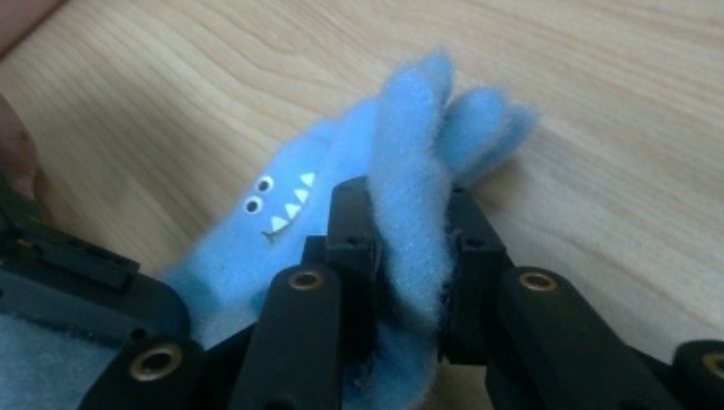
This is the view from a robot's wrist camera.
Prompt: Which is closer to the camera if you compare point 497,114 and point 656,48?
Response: Point 497,114 is nearer.

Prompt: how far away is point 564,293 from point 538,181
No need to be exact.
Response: Roughly 6 cm in a straight line.

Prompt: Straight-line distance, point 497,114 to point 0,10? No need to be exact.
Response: Around 25 cm.

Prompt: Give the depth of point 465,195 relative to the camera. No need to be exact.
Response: 9 cm or so.

